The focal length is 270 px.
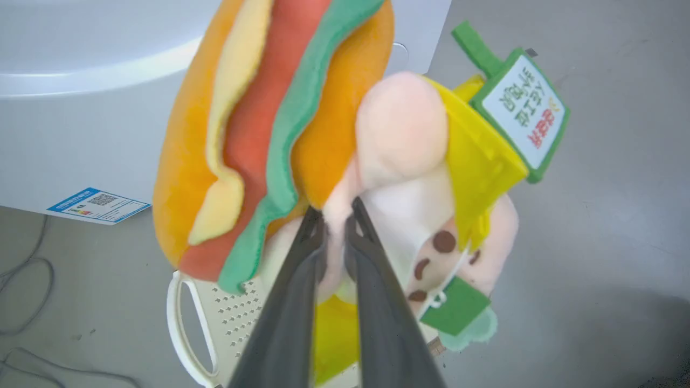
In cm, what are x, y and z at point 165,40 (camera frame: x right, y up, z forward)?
(-16.7, 14.1, 24.5)

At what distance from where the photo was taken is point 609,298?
35.5cm

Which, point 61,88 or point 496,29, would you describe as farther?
point 496,29

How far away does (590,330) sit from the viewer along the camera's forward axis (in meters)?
0.35

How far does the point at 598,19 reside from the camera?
502mm

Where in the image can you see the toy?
[280,123]

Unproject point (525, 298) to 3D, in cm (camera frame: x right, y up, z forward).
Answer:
(26.7, -16.0, 37.0)

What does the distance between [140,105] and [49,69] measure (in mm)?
74

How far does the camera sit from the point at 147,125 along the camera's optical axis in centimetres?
30.3

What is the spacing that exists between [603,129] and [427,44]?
0.35 meters

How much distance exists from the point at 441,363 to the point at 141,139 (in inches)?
19.14

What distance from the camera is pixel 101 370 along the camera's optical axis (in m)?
0.41

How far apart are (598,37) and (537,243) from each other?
17.90 inches

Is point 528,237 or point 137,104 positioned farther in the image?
point 528,237

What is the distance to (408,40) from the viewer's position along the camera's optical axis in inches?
14.03

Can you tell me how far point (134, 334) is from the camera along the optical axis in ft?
1.38

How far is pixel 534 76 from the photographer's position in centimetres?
10.2

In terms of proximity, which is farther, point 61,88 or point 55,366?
point 55,366
